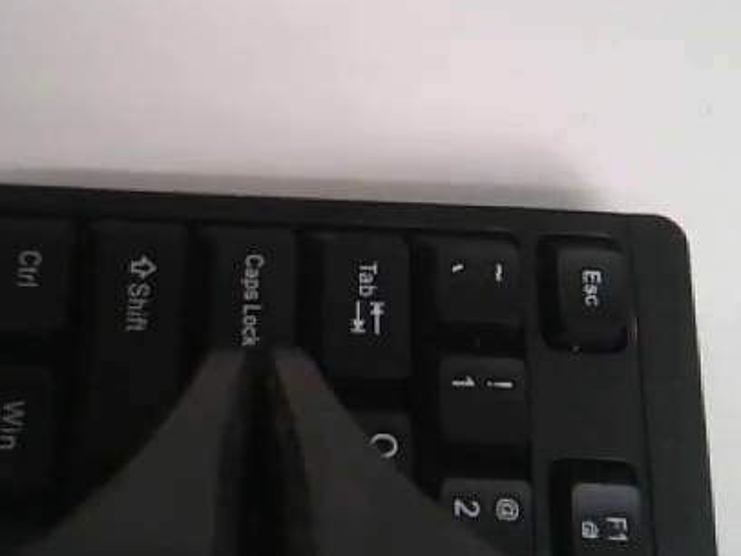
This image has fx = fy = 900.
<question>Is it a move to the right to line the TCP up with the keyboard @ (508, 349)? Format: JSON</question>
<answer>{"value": true}</answer>
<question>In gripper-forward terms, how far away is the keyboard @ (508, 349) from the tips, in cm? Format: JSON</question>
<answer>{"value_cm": 3.2}</answer>
